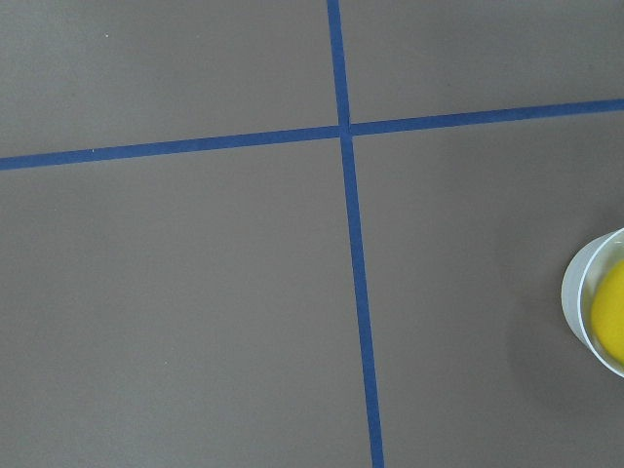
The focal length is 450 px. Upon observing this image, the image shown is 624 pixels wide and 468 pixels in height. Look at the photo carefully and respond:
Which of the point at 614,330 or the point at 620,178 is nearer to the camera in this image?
the point at 614,330

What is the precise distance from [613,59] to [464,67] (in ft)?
0.406

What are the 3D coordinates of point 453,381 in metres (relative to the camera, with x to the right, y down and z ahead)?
(0.117, 0.120, 0.372)

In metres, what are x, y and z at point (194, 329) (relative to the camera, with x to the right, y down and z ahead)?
(-0.097, 0.077, 0.373)

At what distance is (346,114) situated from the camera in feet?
1.219

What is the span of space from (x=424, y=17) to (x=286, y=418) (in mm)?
349

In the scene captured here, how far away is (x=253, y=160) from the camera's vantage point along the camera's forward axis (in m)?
0.372

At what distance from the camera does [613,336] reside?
1.093 feet

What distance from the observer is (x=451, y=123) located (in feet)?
1.217

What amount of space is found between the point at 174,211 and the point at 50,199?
0.338 ft

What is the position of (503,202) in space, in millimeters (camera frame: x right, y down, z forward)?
(157, -28, 371)

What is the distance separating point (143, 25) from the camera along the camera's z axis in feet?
1.219

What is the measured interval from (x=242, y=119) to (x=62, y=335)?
232mm

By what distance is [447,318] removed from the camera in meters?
0.372

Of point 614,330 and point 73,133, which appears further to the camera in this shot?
point 73,133

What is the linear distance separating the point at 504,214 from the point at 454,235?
0.044 meters

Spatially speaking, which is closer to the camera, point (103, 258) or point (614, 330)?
point (614, 330)

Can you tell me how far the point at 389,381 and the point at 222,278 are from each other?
0.529 feet

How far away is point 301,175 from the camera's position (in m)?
0.372

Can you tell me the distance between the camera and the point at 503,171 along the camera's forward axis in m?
0.371

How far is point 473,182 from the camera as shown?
0.371 metres
